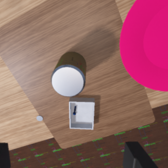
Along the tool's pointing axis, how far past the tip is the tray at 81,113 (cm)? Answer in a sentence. For the fingertips to be even with the tray at 81,113, the arm must advance 36.6 cm.
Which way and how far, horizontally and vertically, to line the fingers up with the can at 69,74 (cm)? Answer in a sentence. Lining up the fingers on the can at 69,74 means moving them 0.7 cm right and 1.5 cm up.
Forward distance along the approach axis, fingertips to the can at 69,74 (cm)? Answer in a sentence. Along where the gripper points, the separation between its tips and the can at 69,74 is 23.6 cm.
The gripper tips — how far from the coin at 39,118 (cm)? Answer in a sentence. The gap between the jaw tips and the coin at 39,118 is about 42.6 cm.
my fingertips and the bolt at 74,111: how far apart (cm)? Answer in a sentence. From the fingertips, the distance to the bolt at 74,111 comes to 38.0 cm.
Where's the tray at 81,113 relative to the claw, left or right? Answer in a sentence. To grasp the tray at 81,113, the jaws have to slide right.
